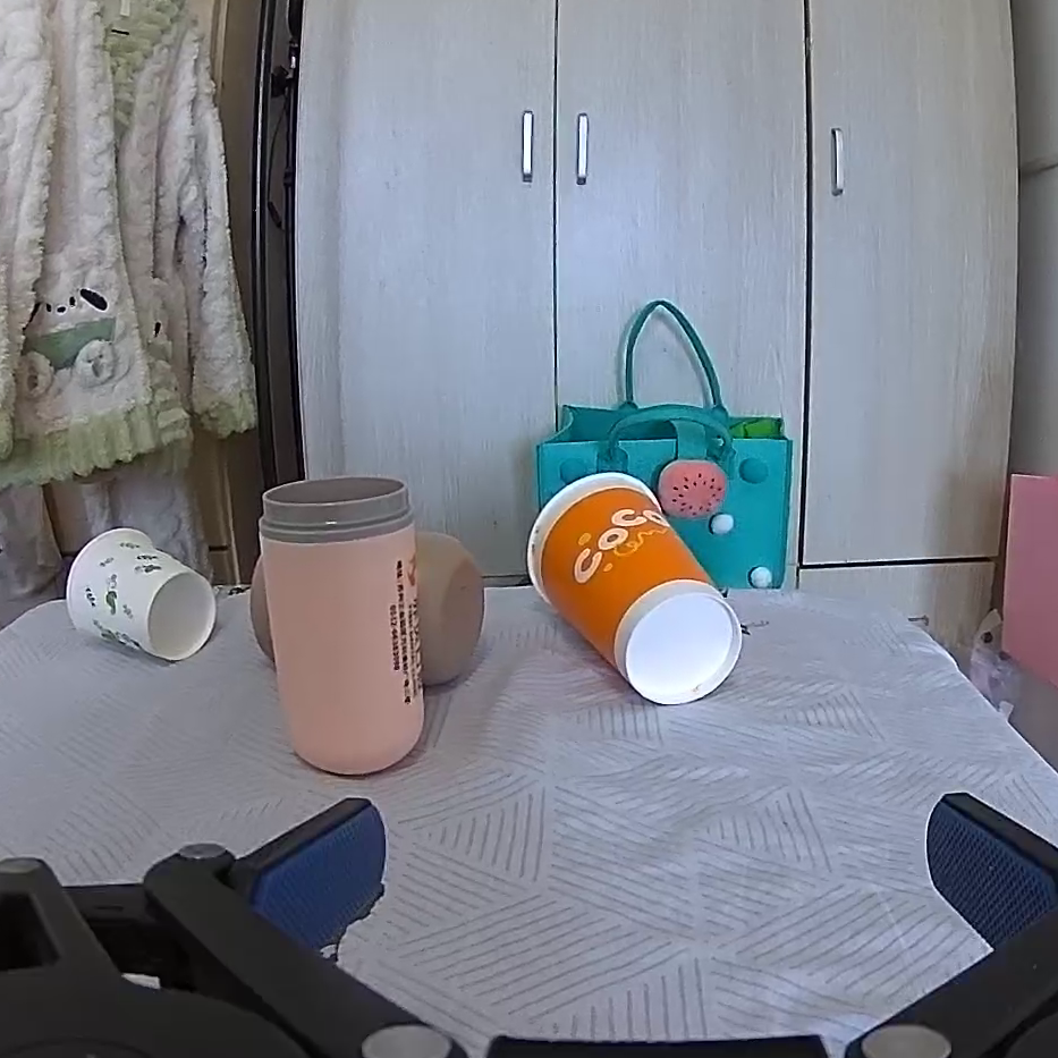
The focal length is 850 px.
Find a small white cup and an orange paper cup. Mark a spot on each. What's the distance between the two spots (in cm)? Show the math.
Small white cup: pixel (135, 598), depth ≈ 40.6 cm
Orange paper cup: pixel (608, 563), depth ≈ 42.0 cm
Difference across the image ≈ 26.5 cm
Depth difference = 42.0 − 40.6 = 1.4 cm
Distance = √(difference across the image² + depth difference²) = √(26.5² + 1.4²) = 26.5 cm
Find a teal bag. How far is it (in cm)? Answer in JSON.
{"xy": [721, 475], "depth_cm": 95.6}
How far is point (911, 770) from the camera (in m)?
0.345
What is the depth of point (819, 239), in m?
1.094
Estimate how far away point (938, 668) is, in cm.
45.1
